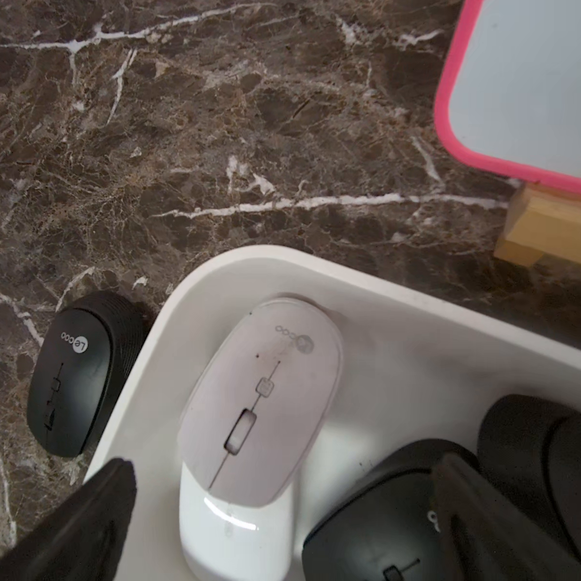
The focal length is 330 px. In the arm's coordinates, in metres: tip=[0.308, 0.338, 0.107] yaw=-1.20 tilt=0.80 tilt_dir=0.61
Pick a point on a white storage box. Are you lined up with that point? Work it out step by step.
White storage box: at (270, 261)
Where the gripper would land if lowered vertically: (305, 454)
Error right in the picture ≈ -0.011 m
Error up in the picture ≈ 0.075 m
Picture right, in the arm's axes = (cos(yaw), sin(yaw)) = (cos(-1.20), sin(-1.20)) = (0.362, -0.932)
Picture up, in the arm's axes = (-sin(yaw), cos(yaw)) = (0.932, 0.362)
Move = error right × picture right + error up × picture up = -0.011 × (0.362, -0.932) + 0.075 × (0.932, 0.362) = (0.066, 0.037) m
New position = tip + move = (0.308, 0.338) + (0.066, 0.037) = (0.374, 0.375) m
Distance to move = √(0.066² + 0.037²) = 0.076 m
Lined up (within 0.02 m)? 0.076 ≥ 0.02, so no
